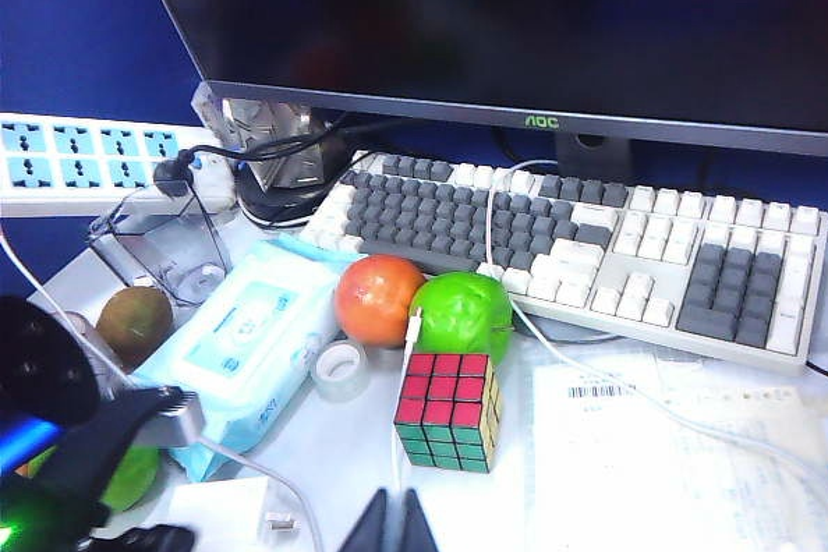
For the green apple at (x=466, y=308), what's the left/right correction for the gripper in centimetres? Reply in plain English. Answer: To line the gripper up with the green apple at (x=466, y=308), it needs to move 1.1 cm to the right.
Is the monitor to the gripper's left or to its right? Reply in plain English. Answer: The monitor lies to the gripper's right.
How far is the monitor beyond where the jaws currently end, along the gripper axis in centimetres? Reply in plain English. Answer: The gripper's remaining advance to be level with the monitor is 29.6 cm.
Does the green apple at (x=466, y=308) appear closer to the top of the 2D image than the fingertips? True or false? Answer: True.
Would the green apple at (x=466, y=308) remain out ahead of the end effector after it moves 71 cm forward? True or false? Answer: false
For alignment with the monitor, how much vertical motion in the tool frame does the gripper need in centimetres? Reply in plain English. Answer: From the hand camera's perspective, the monitor is offset from the gripper centerline by 0.3 cm up.
